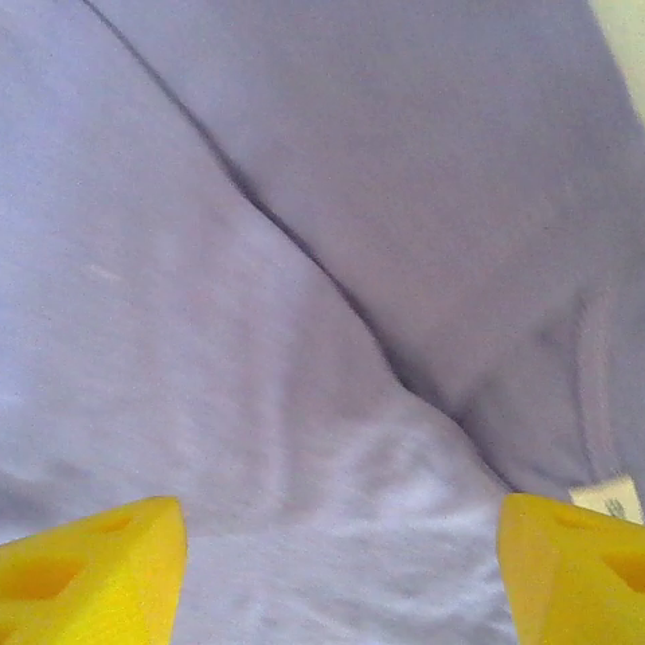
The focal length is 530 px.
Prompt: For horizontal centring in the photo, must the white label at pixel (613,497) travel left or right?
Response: left

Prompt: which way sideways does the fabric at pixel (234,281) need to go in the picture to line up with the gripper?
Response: right

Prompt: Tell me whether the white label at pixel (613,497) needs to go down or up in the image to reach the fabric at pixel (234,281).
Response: up

